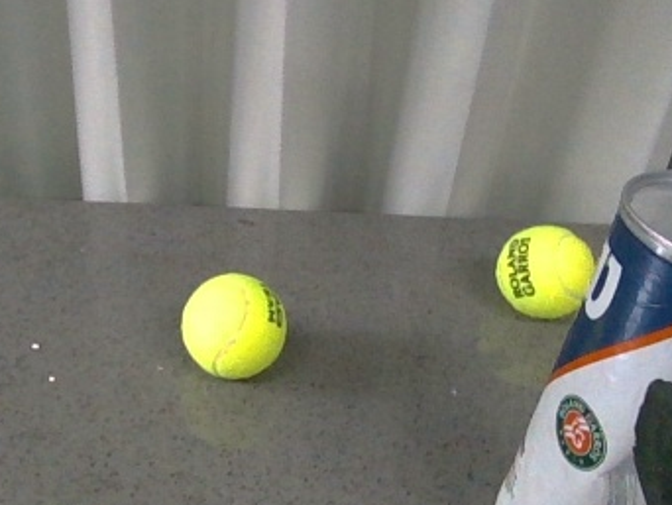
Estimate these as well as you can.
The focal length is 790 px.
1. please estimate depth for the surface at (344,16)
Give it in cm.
63.5
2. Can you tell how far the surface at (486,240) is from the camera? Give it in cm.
71.8
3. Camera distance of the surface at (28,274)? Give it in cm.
58.3
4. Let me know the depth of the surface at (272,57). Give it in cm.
63.1
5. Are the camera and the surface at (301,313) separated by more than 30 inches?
No
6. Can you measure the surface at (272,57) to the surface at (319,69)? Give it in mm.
42
